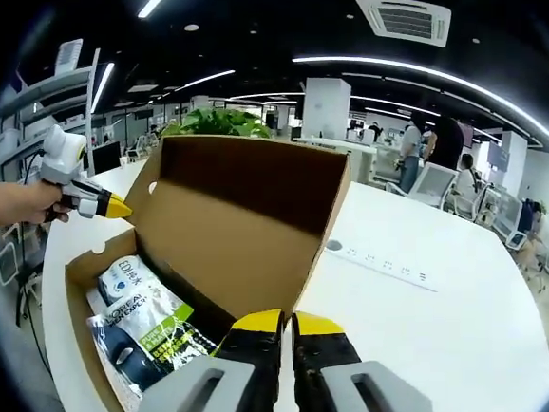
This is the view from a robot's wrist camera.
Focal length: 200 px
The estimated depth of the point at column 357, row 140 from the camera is 495.2 centimeters.
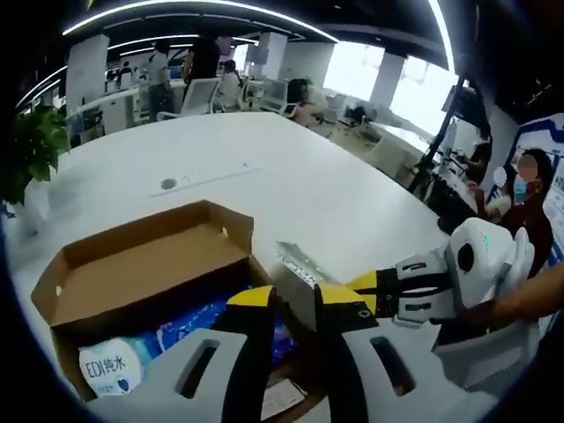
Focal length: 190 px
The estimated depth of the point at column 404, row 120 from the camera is 346.7 centimeters.
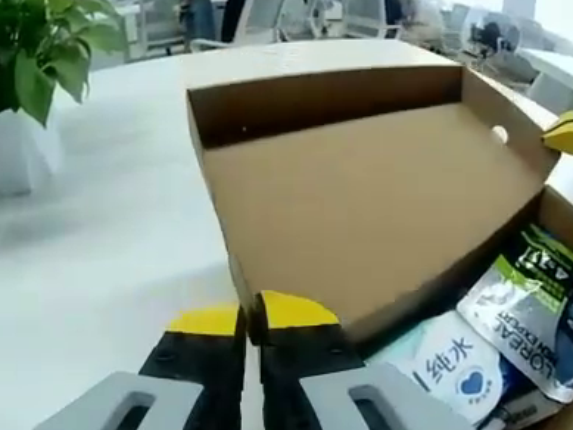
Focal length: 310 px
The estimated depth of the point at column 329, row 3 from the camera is 316.4 centimeters.
